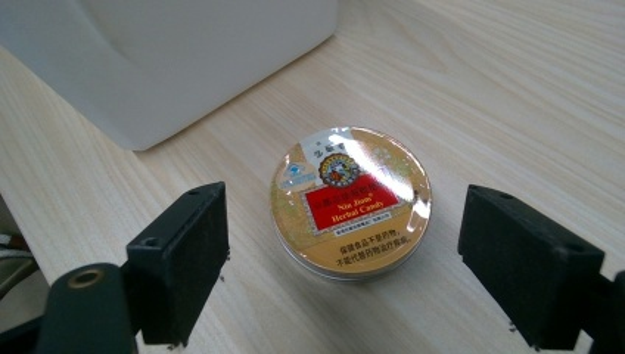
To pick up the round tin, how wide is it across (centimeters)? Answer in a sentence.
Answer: The true width of the round tin is 6.8 cm.
